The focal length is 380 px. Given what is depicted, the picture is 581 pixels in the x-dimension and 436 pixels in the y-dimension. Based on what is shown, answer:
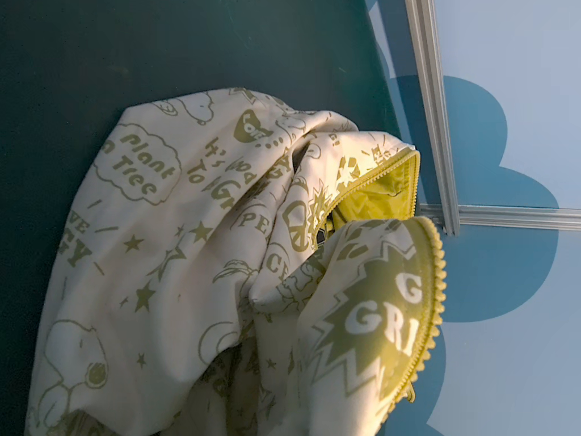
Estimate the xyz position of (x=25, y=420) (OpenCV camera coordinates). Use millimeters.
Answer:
(-117, 85, 184)

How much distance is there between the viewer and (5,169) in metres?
0.176

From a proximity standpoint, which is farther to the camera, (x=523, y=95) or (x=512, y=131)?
(x=512, y=131)

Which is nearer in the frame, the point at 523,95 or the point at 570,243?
the point at 523,95

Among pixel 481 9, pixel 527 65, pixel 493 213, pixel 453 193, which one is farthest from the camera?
pixel 493 213

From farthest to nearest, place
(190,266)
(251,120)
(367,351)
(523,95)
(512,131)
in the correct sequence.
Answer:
1. (512,131)
2. (523,95)
3. (251,120)
4. (190,266)
5. (367,351)

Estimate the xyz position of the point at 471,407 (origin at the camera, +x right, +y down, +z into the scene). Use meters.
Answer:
(0.372, 0.362, 0.717)

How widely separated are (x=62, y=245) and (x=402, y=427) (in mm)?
778

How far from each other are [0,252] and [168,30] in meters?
0.142

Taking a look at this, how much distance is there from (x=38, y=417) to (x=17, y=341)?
35 millimetres

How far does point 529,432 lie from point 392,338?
0.789m

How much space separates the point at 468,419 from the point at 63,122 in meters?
0.814

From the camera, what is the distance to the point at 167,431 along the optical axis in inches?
8.72

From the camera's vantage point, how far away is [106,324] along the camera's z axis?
7.05 inches

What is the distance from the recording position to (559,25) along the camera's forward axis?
45.4 centimetres

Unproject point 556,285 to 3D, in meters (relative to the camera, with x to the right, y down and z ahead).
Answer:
(0.563, 0.133, 0.727)

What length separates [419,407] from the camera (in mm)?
761

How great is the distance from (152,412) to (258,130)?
158 millimetres

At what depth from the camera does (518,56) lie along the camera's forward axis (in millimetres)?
508

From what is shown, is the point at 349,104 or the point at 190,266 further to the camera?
the point at 349,104

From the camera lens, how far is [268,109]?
0.267 m

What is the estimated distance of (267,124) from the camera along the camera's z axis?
0.849 ft

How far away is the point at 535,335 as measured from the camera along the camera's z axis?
0.711 metres
